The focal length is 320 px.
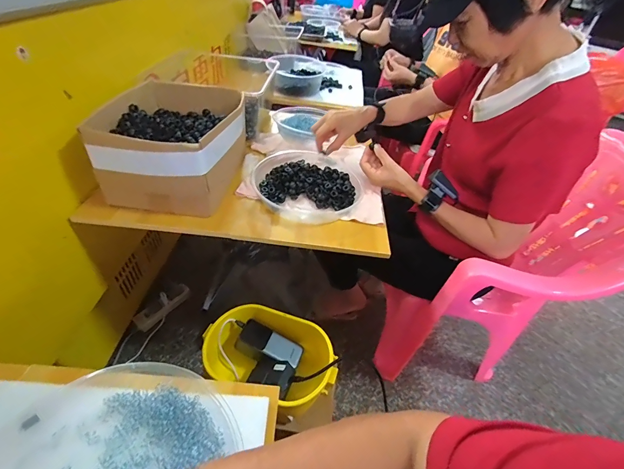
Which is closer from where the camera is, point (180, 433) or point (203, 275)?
point (180, 433)

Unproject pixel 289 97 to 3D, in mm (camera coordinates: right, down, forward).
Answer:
(-91, -551, 1276)

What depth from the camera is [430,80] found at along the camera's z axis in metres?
1.318

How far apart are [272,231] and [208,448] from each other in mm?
365

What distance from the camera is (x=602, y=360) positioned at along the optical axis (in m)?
1.304

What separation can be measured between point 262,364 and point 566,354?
129.4 centimetres

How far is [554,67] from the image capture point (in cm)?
54.8

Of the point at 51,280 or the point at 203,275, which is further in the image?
the point at 203,275

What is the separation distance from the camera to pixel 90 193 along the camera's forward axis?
636mm

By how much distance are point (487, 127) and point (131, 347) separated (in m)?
1.127

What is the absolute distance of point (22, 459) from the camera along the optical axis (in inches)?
11.90

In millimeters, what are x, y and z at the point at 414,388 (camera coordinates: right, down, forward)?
(323, 483, 997)

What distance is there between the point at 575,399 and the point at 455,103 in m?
1.136

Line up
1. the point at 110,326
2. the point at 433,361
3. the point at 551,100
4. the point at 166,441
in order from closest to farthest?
the point at 166,441, the point at 551,100, the point at 110,326, the point at 433,361

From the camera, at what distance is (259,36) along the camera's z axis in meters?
1.853

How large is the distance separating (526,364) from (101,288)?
138.9 centimetres

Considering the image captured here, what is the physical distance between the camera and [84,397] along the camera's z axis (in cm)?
34.8

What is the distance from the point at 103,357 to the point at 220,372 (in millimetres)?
442

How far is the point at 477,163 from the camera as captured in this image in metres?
0.636

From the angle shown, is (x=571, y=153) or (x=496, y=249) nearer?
(x=571, y=153)

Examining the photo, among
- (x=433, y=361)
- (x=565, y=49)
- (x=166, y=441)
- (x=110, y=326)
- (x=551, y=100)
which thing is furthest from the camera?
(x=433, y=361)

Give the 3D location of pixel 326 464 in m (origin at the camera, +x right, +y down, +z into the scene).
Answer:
(0.011, 0.181, 0.249)

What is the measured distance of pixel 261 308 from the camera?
0.643m
